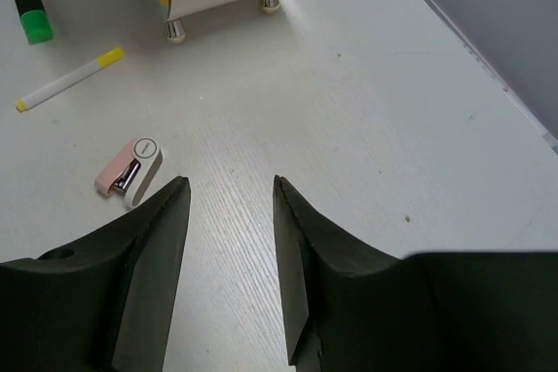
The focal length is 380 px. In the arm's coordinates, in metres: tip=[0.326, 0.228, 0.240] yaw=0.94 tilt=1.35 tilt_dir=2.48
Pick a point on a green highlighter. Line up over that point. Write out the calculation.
Green highlighter: at (30, 9)
Going straight down, the gripper lands at: (207, 270)
Offset right in the picture ≈ -0.214 m
Offset up in the picture ≈ 0.273 m
Picture right, in the arm's axes = (cos(yaw), sin(yaw)) = (cos(0.94), sin(0.94)) = (0.590, 0.808)
Picture up, in the arm's axes = (-sin(yaw), cos(yaw)) = (-0.808, 0.590)
Move = offset right × picture right + offset up × picture up = -0.214 × (0.590, 0.808) + 0.273 × (-0.808, 0.590) = (-0.347, -0.012) m
Goal = tip + move = (0.326, 0.228) + (-0.347, -0.012) = (-0.021, 0.216) m
Distance to move = √((-0.347)² + (-0.012)²) = 0.347 m
Lined up before moving (within 0.02 m)? 0.347 ≥ 0.02, so no
